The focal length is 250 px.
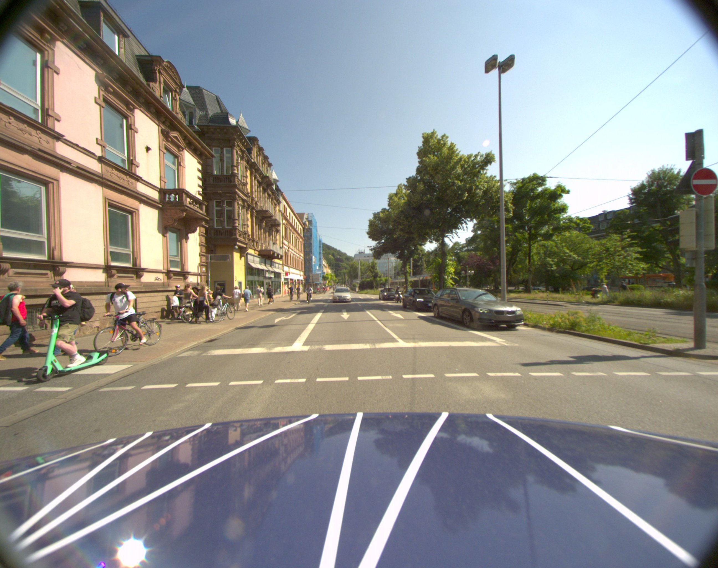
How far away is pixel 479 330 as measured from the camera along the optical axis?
352 inches

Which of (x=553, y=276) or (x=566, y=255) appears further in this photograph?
(x=566, y=255)

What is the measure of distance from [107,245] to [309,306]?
12.9m

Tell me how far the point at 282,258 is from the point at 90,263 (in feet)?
77.7

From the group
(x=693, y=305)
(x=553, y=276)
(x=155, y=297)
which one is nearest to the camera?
(x=155, y=297)

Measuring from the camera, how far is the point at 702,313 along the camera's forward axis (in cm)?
1279

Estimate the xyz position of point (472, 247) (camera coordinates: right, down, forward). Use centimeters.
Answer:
(3066, -1072, 6869)

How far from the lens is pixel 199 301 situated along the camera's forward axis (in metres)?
11.3

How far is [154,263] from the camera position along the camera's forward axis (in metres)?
11.8

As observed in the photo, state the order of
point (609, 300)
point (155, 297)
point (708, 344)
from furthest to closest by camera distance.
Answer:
point (609, 300)
point (155, 297)
point (708, 344)

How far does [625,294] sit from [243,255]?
28777mm

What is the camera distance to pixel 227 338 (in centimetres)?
856

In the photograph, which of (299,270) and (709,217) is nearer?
(709,217)

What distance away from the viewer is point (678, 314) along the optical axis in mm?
12376

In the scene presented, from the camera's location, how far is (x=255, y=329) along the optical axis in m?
10.3

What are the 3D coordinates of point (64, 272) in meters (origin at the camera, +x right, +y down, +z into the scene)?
(-9.34, -0.46, 7.96)

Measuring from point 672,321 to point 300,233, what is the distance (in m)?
51.3

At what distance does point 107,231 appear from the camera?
30.9 feet

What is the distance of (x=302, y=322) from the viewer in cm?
1167

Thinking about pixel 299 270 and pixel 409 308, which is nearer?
pixel 409 308

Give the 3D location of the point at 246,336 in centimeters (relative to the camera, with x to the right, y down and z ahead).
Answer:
(-405, 176, 897)

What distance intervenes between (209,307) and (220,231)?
11.3 meters

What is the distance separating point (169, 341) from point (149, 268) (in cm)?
559
